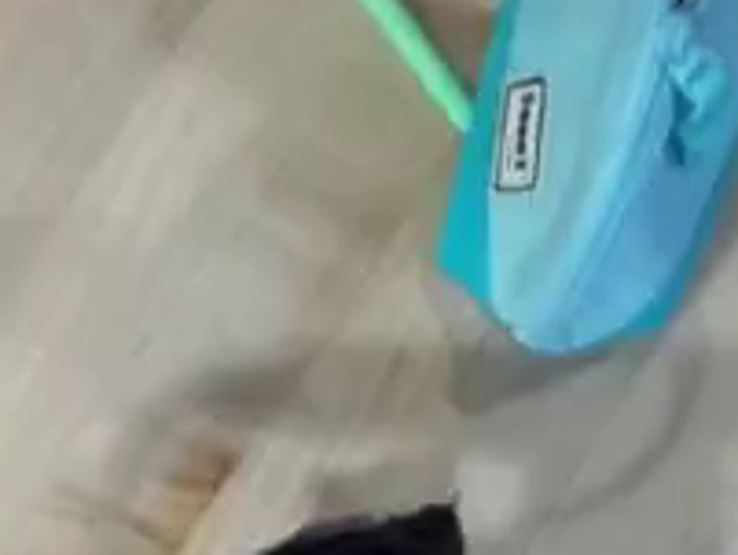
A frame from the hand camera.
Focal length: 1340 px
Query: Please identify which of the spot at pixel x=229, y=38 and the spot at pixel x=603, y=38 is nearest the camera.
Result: The spot at pixel x=603, y=38 is in front.
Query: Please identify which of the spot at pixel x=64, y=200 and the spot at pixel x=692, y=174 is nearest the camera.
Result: The spot at pixel x=692, y=174 is in front.
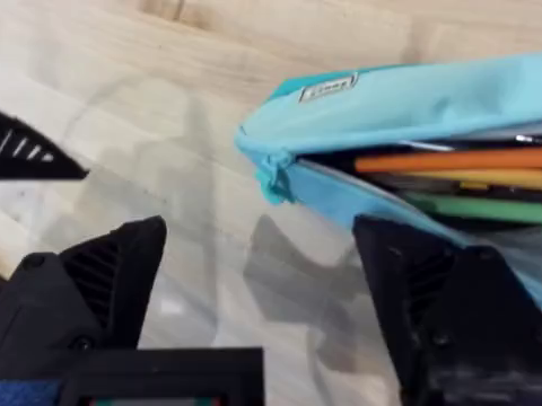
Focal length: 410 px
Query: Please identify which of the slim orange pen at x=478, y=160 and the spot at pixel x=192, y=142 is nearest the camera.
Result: The slim orange pen at x=478, y=160 is in front.
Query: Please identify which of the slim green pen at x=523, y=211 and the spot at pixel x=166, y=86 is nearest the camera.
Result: The slim green pen at x=523, y=211 is in front.
